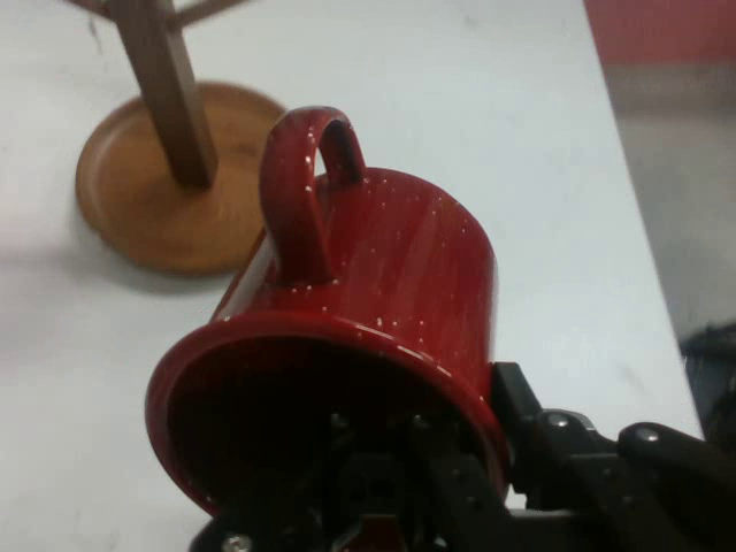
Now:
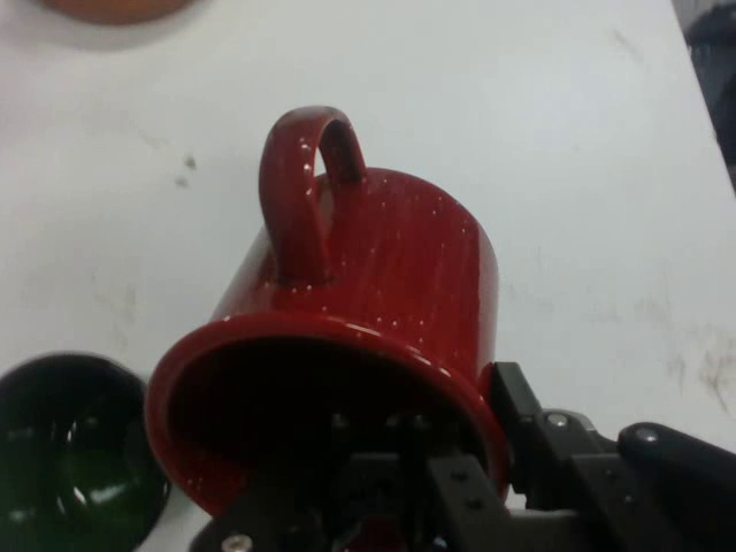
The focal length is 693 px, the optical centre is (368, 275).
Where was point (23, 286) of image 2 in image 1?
[10, 507]
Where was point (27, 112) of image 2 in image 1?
[69, 331]
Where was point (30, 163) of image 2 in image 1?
[56, 382]
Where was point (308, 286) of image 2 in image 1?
moved
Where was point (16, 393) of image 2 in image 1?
out of view
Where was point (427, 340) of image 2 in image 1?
moved
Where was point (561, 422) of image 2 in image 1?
on the gripper
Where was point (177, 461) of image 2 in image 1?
on the gripper
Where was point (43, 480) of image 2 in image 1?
out of view
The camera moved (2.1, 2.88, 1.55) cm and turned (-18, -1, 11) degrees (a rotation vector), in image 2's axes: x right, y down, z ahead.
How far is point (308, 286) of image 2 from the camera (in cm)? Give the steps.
In image 1: it moved, so can't triangulate
Estimated depth ≈ 13.9 cm
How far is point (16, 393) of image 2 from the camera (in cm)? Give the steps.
In image 1: out of view, so can't triangulate
Estimated depth ≈ 28.5 cm
